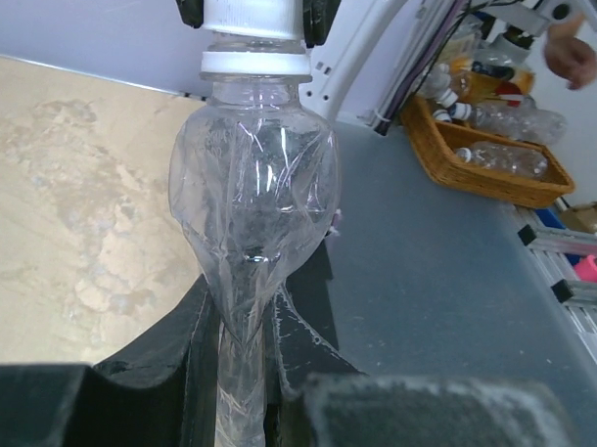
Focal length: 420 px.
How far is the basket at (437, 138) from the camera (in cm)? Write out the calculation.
Real size ≈ 30.9 cm
Edges: (407, 132), (566, 194)
Apparent size = √((566 - 407)² + (194 - 132)²) = 171 px
Depth = focal length × real size / apparent size = 420 × 30.9 / 171 = 75.9 cm
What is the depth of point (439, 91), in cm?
81.2
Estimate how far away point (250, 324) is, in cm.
11.4
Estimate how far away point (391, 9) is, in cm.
40.1
